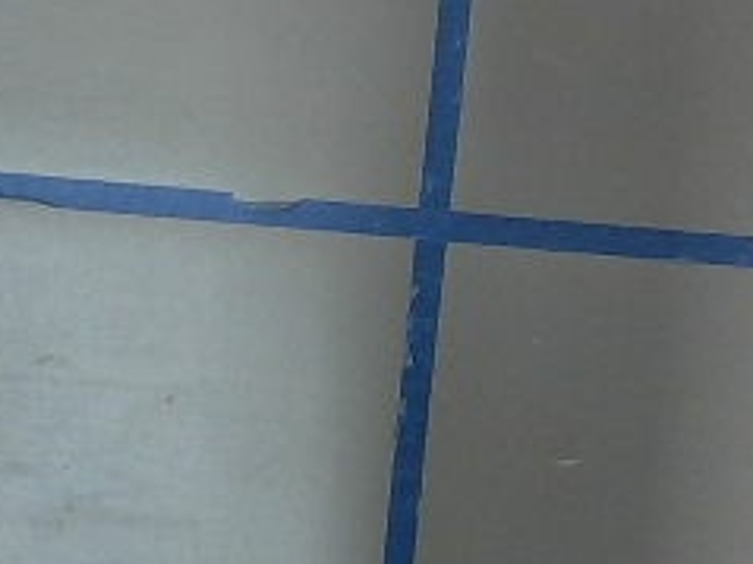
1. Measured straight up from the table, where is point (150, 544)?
0.000 meters
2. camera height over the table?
0.460 meters
